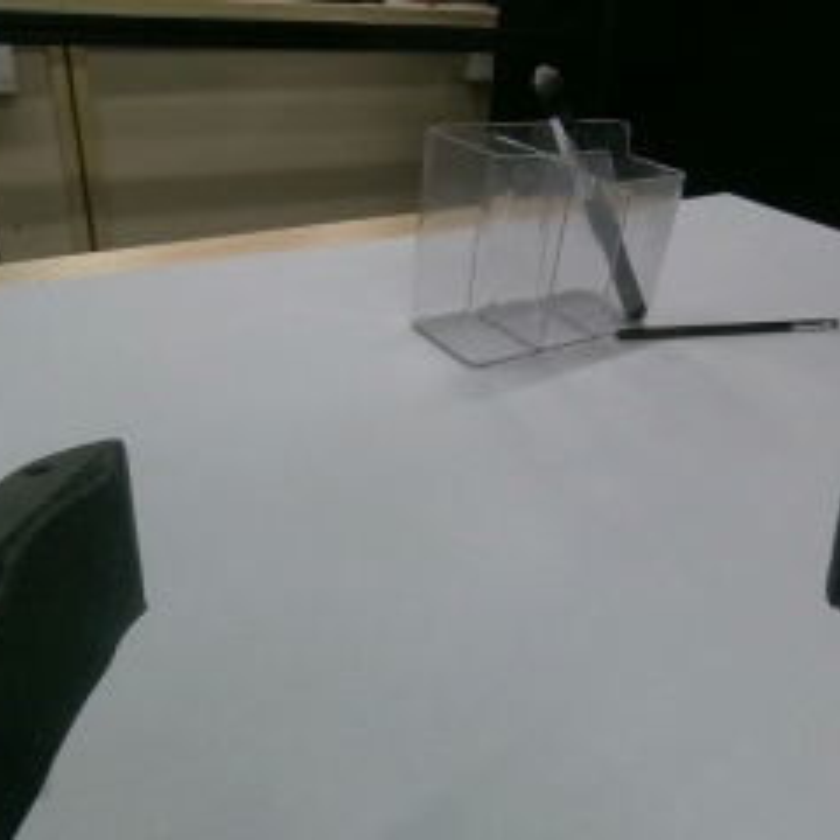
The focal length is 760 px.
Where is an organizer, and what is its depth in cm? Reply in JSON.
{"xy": [547, 222], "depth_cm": 34.2}
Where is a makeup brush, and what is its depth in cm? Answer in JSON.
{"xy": [547, 78], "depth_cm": 37.7}
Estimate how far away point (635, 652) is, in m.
0.221
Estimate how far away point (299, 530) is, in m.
0.255
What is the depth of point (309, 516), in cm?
26.2
